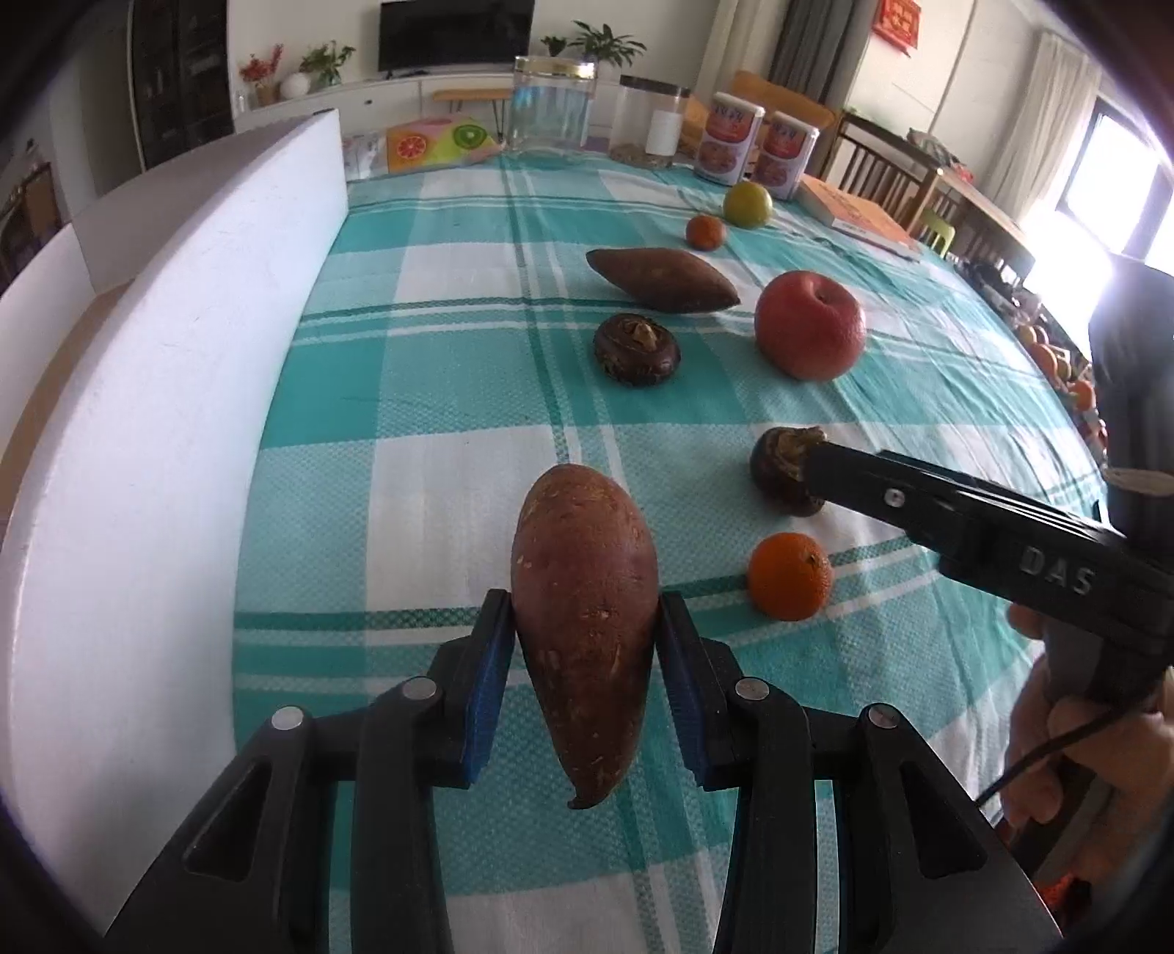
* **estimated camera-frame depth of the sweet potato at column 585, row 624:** 0.095 m
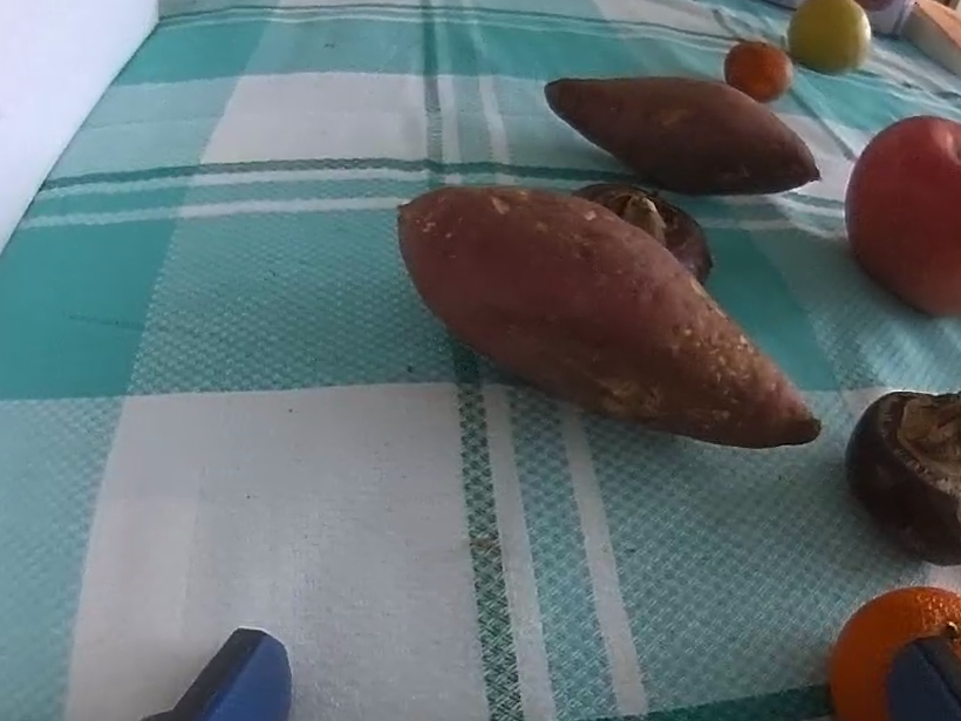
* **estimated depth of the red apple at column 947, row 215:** 0.183 m
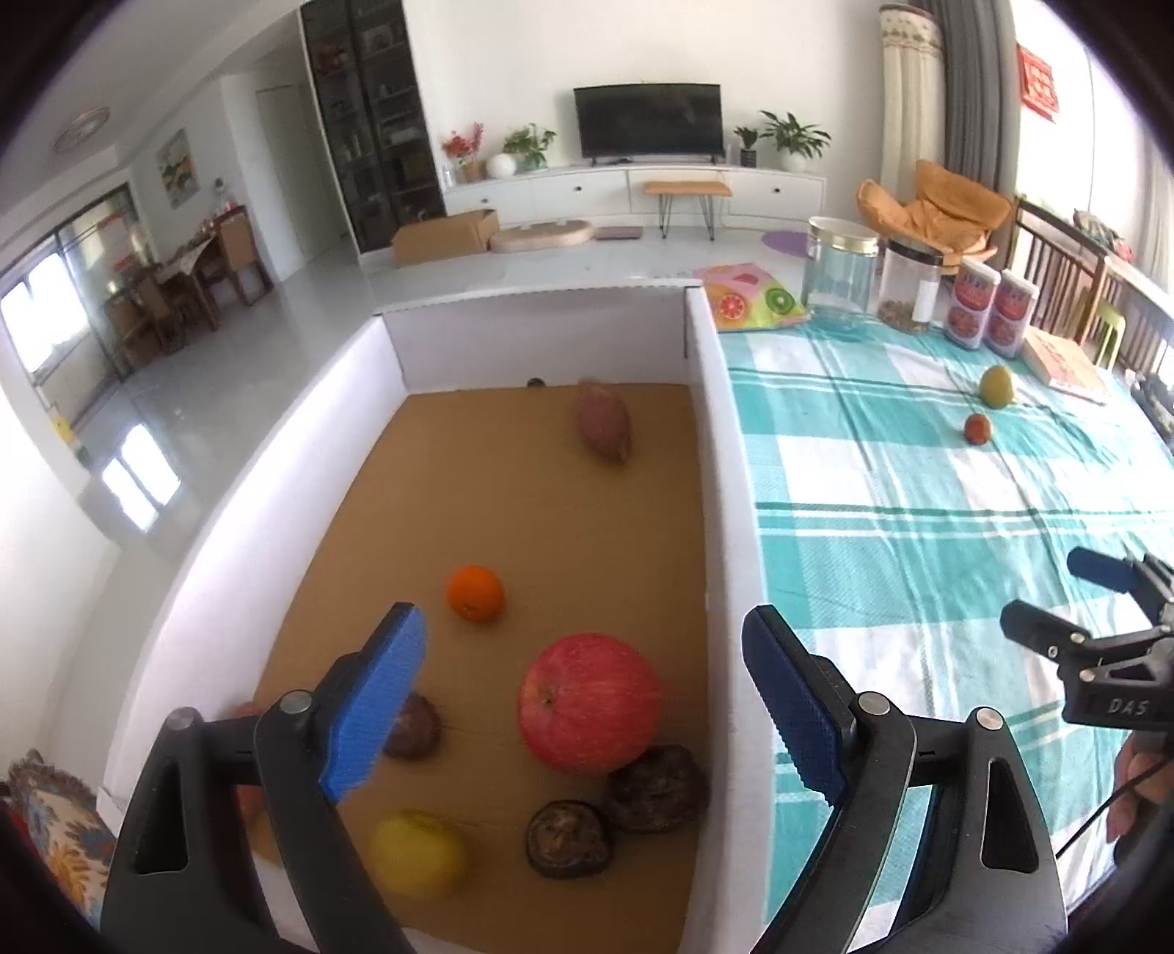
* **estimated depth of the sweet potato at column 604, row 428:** 0.339 m
